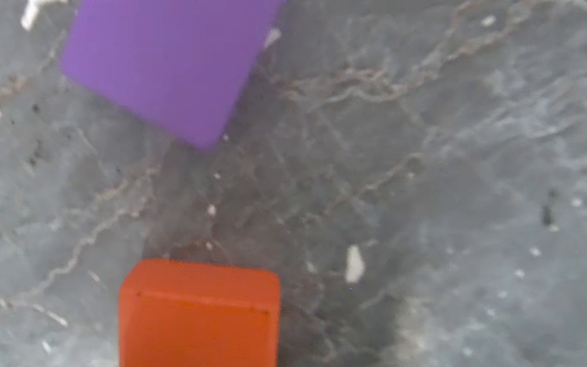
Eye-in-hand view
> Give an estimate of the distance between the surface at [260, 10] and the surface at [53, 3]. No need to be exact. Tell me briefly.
Approximately 4 cm.
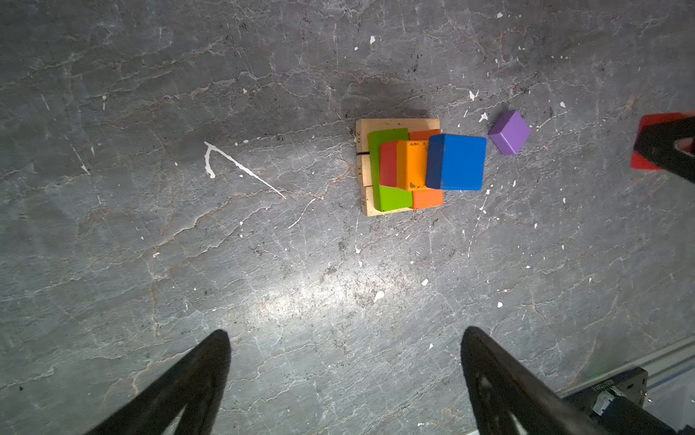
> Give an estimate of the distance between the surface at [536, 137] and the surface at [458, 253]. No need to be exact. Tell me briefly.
Approximately 15 cm.
